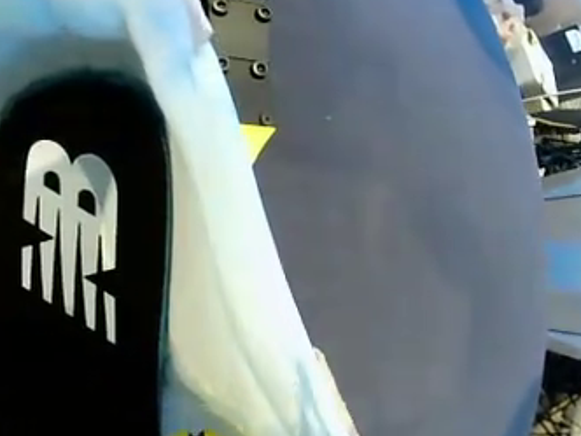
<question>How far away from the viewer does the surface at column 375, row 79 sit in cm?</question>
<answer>20.5</answer>
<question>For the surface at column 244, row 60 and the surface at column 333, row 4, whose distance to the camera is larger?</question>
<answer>surface at column 333, row 4</answer>
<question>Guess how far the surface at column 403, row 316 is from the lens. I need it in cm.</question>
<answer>19.0</answer>
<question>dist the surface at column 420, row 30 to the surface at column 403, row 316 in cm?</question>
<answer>20.0</answer>
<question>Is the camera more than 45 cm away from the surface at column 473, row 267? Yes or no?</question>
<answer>No</answer>
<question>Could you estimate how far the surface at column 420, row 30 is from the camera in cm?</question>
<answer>23.9</answer>
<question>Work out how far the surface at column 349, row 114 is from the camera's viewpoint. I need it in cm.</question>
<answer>19.1</answer>
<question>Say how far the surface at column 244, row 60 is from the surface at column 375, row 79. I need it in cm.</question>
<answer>12.4</answer>
